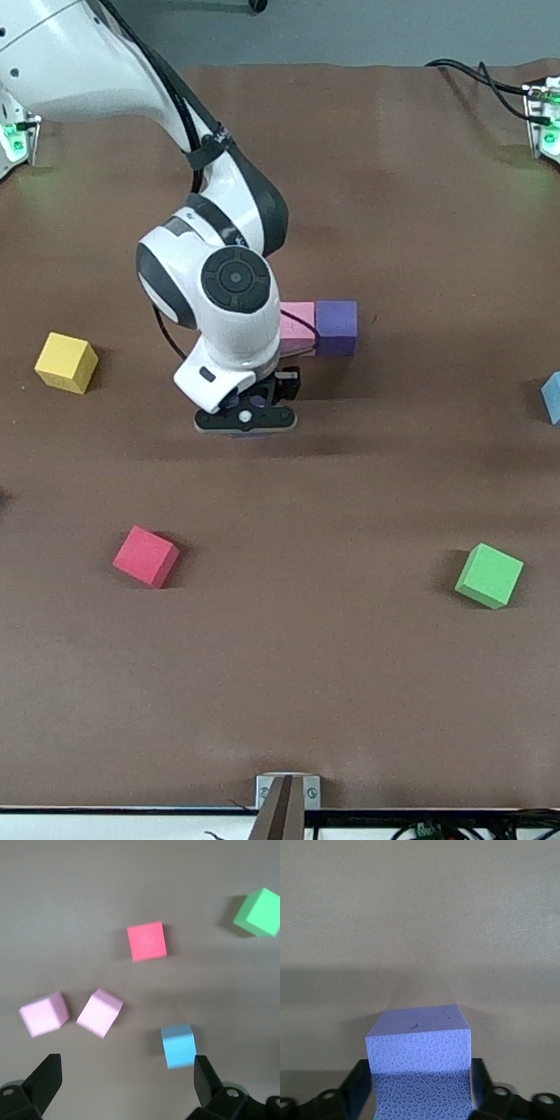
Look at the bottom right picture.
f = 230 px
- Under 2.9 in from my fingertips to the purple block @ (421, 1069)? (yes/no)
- Yes.
